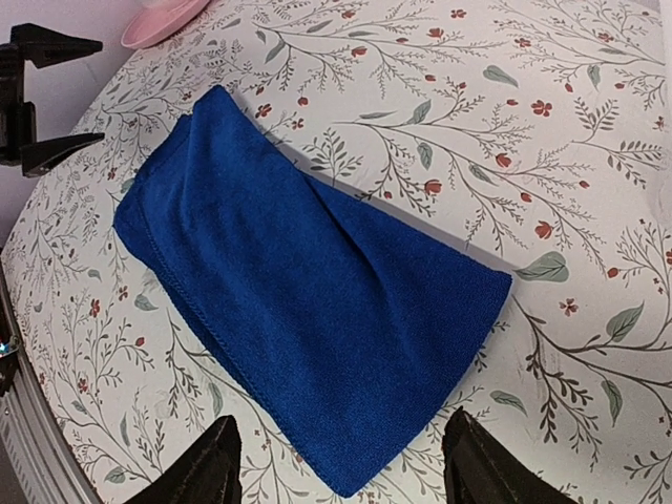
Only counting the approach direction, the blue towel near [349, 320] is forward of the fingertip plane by 10cm.
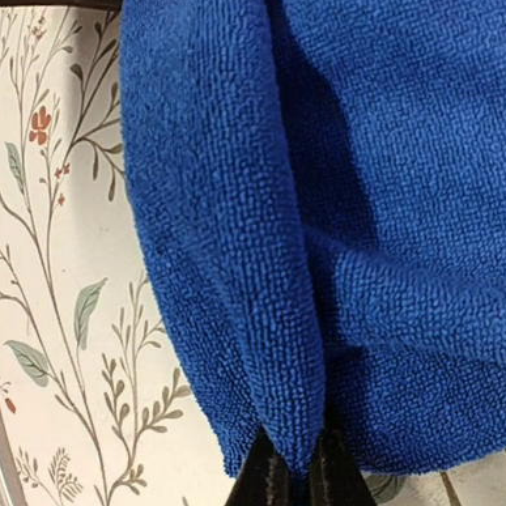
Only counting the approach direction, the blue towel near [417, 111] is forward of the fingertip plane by 2cm.
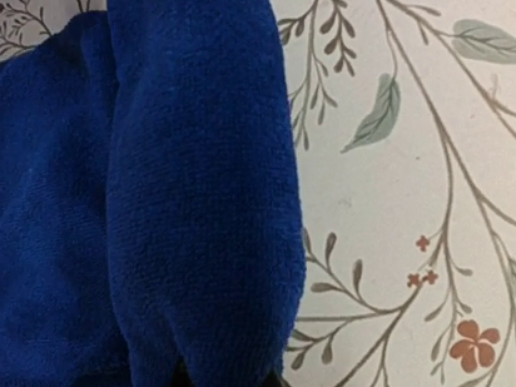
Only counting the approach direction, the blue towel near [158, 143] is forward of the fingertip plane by 2cm.
